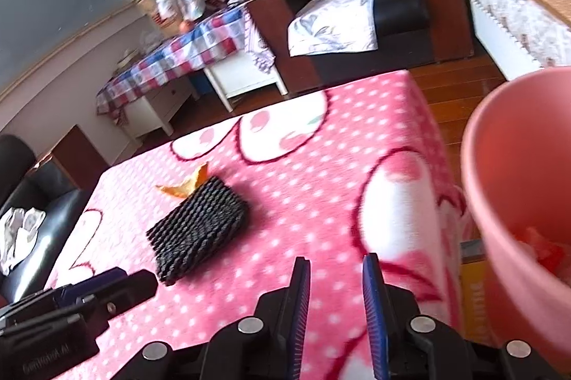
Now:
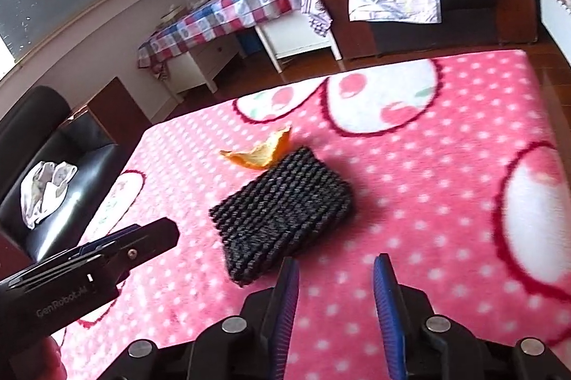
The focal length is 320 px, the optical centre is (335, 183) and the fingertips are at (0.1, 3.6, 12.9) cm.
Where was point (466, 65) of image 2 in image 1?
[352, 91]
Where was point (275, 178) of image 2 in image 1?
[193, 203]
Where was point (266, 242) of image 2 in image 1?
[183, 250]
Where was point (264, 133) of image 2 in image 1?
[192, 168]
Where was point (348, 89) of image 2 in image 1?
[257, 124]
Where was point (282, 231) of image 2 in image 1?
[194, 241]
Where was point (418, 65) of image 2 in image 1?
[312, 97]
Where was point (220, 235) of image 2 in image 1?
[154, 250]
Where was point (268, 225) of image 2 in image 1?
[187, 238]
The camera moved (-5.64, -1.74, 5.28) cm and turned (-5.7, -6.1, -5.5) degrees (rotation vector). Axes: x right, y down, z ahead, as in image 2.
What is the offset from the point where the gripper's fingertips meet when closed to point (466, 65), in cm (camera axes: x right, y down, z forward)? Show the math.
In image 1: (352, 91)
Lens distortion: too large to triangulate
Depth by eye: about 25.8 cm
Right of the camera: about 11.9 cm
Down from the camera: about -10.7 cm
Offset = (right, down, depth) - fingertips = (11.9, -10.7, 25.8) - (0.1, 3.6, 12.9) = (11.8, -14.3, 12.9) cm
Would closing now pinch that exact spot? no
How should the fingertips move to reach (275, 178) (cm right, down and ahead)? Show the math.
In image 1: (193, 203)
Lens distortion: too large to triangulate
Depth by eye: about 23.1 cm
Right of the camera = (x - centre x) * depth / focal length = (275 - 335) * 23.1 / 320 = -4.3 cm
Down from the camera = (y - centre y) * depth / focal length = (178 - 183) * 23.1 / 320 = -0.4 cm
Offset = (right, down, depth) - fingertips = (-4.3, -0.4, 23.1) - (0.1, 3.6, 12.9) = (-4.4, -4.0, 10.2) cm
Would closing now pinch that exact spot? no
